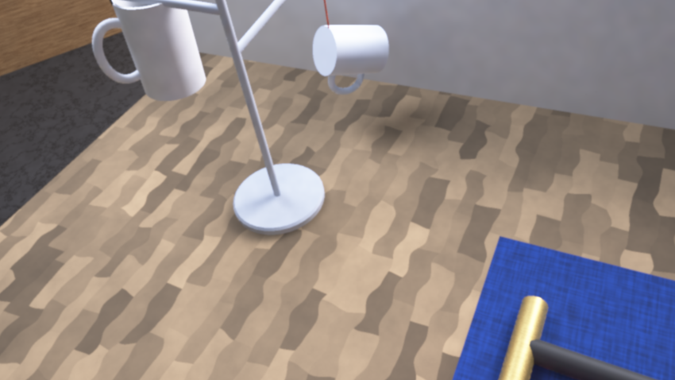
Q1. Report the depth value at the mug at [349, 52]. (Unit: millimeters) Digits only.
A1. 730

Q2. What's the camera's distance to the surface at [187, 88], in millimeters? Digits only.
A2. 615

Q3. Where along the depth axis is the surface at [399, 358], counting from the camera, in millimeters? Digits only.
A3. 574

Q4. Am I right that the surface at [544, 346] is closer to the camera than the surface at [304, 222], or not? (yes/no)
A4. yes

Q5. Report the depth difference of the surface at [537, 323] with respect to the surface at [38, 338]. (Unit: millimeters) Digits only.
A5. -95

